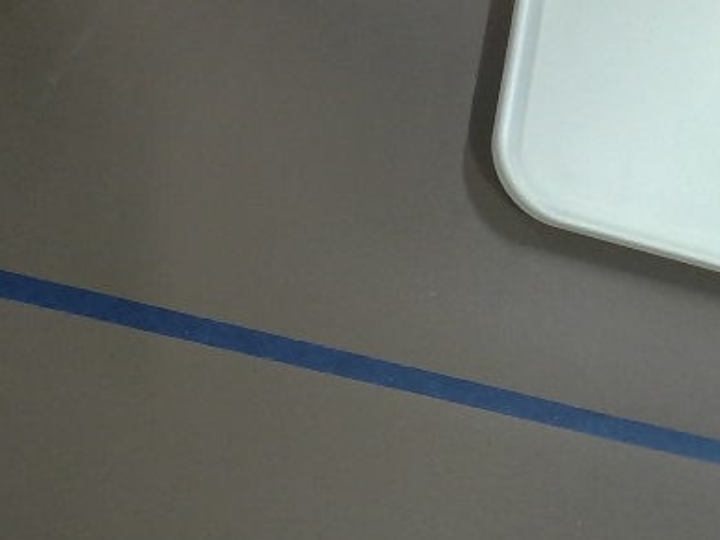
Next, the distance between the point at (653, 356) and the point at (428, 315). [millimetres] -> 99 mm.
Judging from the image, how far is the point at (376, 224) from the point at (505, 477)? [millimetres] -> 111 mm.
Let me know the depth of the point at (413, 384). [millimetres] -> 334 mm.
Quick one: depth of the point at (376, 224)? [millimetres] -> 346 mm.
